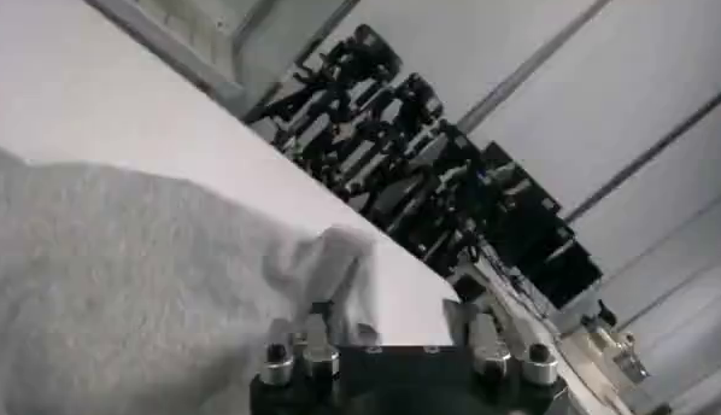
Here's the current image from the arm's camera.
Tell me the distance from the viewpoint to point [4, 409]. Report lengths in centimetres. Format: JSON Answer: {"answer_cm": 15.4}
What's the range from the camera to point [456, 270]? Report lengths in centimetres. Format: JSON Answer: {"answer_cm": 167.7}
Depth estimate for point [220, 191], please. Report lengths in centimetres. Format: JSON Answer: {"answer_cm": 39.3}
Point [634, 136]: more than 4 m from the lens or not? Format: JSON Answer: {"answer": false}
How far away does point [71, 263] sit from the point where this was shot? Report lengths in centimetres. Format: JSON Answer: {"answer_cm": 20.6}
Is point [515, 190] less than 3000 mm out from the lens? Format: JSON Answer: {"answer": true}
